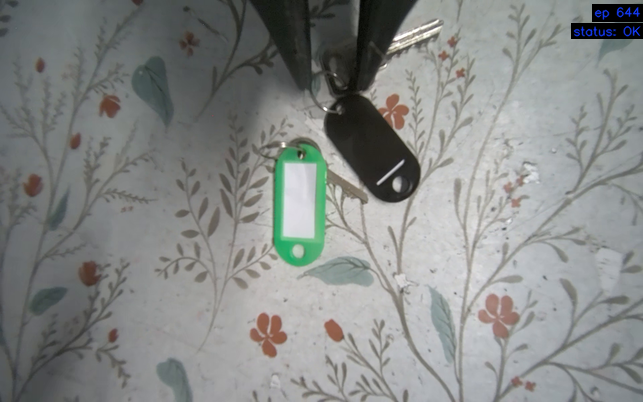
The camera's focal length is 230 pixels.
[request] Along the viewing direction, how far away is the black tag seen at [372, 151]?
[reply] Estimated at 9.6 centimeters.
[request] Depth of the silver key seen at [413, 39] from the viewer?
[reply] Approximately 9.8 centimeters.
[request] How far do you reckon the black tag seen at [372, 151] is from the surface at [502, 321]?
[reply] 8.2 centimeters or so.
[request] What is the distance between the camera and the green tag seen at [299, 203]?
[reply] 9.7 centimeters.
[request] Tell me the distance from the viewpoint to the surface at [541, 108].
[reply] Close to 9.1 centimeters.
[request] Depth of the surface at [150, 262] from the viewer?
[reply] It's 10.6 centimeters away.
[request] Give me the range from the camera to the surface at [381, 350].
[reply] Estimated at 9.4 centimeters.
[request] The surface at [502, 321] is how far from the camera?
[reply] That's 9.0 centimeters.
